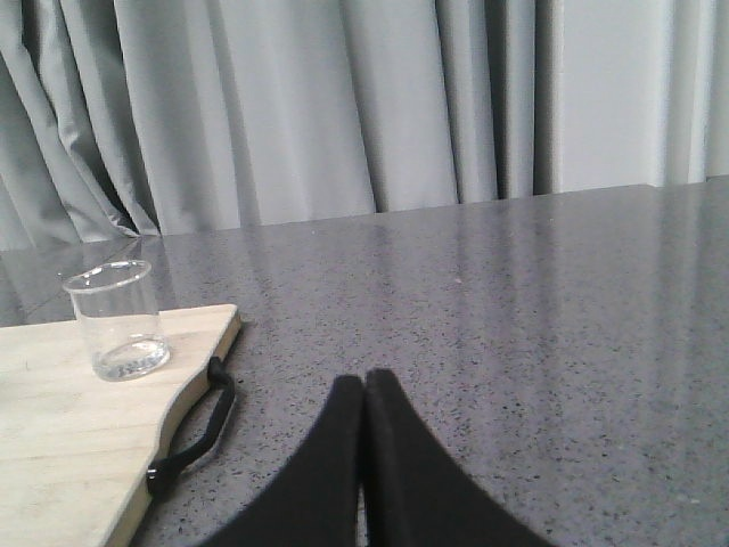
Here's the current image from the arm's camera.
Operator: Which lies at the greater depth: the point at <535, 184> or the point at <161, 481>?
Robot: point at <535, 184>
Operator: How far from the black strap @ <196, 439> is the point at <620, 473>, in cm? Leave out the unit.
Robot: 21.0
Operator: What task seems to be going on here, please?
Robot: Possibly handling a tray or its contents
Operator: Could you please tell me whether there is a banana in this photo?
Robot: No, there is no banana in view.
Operator: What's the depth of the black strap @ <196, 439> in this frame, in cm? Leave out the unit.
Robot: 30.2
Operator: What's the camera depth reading for the point at <620, 473>, in cm? Leave out the unit.
Robot: 24.4
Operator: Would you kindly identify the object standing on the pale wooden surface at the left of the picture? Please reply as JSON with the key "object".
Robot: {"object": "clear cup"}
